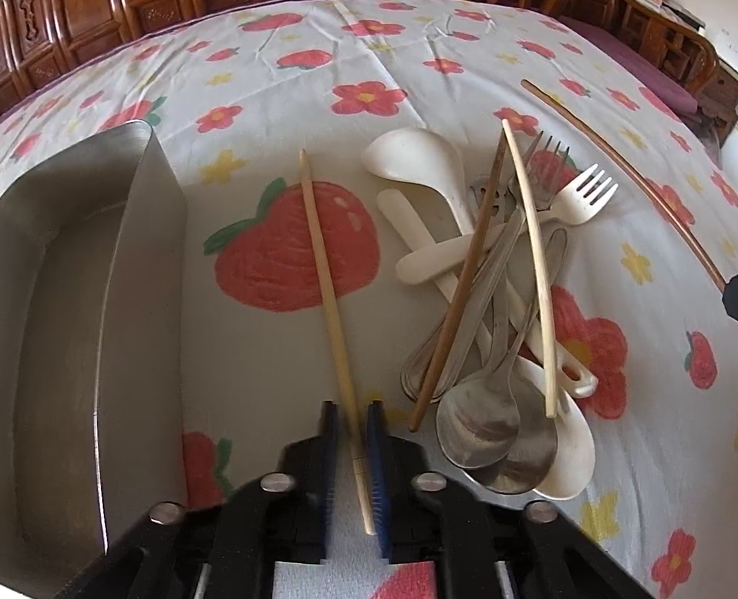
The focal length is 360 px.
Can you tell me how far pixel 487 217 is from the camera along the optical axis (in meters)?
0.16

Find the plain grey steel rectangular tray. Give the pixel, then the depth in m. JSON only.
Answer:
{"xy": [60, 334], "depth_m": 0.139}

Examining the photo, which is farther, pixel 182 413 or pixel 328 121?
pixel 328 121

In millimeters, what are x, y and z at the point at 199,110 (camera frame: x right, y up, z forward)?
(-130, 151, 233)

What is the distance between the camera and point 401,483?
0.256 ft

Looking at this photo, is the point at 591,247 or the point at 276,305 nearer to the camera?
the point at 276,305

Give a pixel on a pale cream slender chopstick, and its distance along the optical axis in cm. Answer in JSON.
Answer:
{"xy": [321, 264], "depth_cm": 15.9}

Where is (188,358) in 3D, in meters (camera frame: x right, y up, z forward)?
(-0.076, -0.024, 0.137)

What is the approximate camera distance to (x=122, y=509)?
0.07m

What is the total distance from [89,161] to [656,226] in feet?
1.16

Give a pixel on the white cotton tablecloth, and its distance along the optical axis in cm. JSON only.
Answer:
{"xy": [441, 58], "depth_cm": 27.8}

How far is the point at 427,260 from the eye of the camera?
0.15 m

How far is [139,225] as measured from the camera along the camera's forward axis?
11.6cm

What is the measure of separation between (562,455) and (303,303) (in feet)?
0.39

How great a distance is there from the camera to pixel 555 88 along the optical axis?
269mm

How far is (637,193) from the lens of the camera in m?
0.20

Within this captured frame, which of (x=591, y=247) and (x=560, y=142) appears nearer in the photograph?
(x=591, y=247)

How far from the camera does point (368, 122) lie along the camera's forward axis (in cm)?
21.7

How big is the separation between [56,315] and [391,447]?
0.19 metres

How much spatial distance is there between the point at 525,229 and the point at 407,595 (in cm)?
16.8
